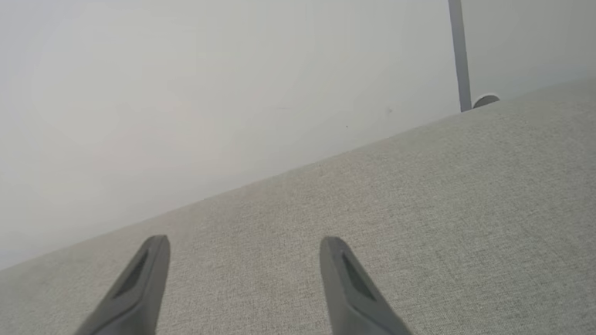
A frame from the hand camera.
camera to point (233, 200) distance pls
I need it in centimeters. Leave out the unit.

41.2

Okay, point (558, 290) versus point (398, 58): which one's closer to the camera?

point (558, 290)

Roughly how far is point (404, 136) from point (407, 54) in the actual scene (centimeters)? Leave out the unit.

18.6

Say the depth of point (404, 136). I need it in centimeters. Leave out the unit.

42.4

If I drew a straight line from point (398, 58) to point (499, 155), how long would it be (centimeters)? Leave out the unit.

26.4

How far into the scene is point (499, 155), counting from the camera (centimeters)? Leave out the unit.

33.8

